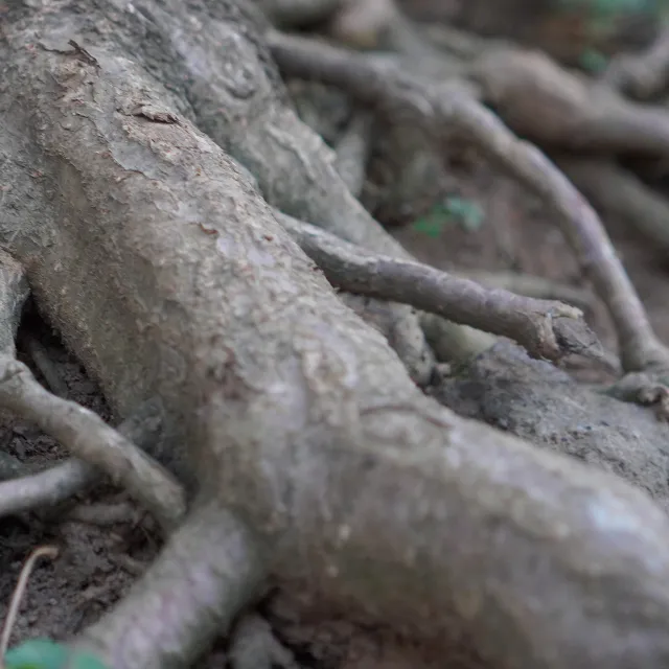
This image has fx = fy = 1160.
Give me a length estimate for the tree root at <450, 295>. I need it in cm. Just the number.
16.6
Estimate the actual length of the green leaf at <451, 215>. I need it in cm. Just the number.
4.9
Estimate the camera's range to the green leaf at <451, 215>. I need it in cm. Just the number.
79.1
